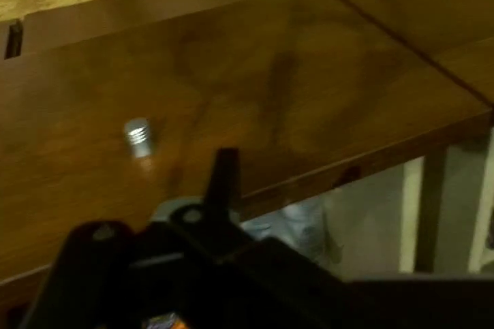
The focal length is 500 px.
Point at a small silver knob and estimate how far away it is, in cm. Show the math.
Position in the image: (138, 135)
Edges: (134, 118), (141, 156)
Span in the image = √((141 − 134)² + (156 − 118)²) = 39 px
Actual span ≈ 2.1 cm
Distance = focal length × actual span / span in the image = 500 × 2.1 / 39 = 26.9 cm
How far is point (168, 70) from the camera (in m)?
0.34
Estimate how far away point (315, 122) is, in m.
0.27
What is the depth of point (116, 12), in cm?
105.1
